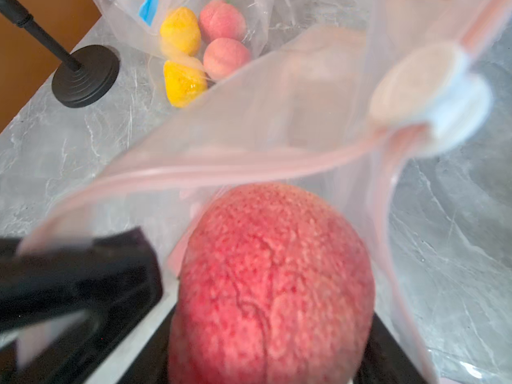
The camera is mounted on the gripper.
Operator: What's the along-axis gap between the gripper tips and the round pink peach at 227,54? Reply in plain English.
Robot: Ignoring sideways offset, the round pink peach at 227,54 is ahead of the fingertips along the tool axis by 12.5 in.
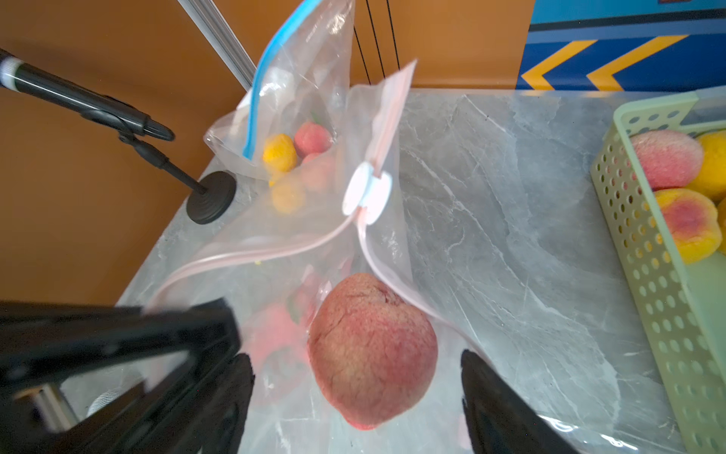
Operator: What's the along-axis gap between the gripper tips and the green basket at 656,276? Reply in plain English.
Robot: Ignoring sideways offset, the green basket at 656,276 is ahead of the fingertips along the tool axis by 4.5 in.
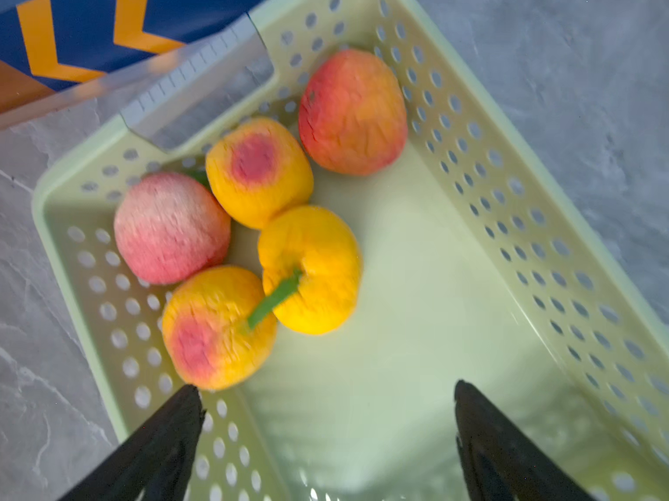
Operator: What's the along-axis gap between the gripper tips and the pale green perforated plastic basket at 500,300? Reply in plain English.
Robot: Ignoring sideways offset, the pale green perforated plastic basket at 500,300 is ahead of the fingertips along the tool axis by 3.4 in.
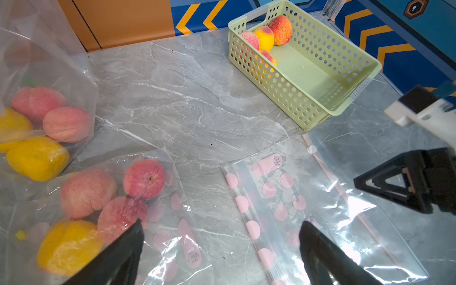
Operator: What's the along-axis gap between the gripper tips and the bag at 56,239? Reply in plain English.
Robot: Ignoring sideways offset, the bag at 56,239 is ahead of the fingertips along the tool axis by 2.5 in.
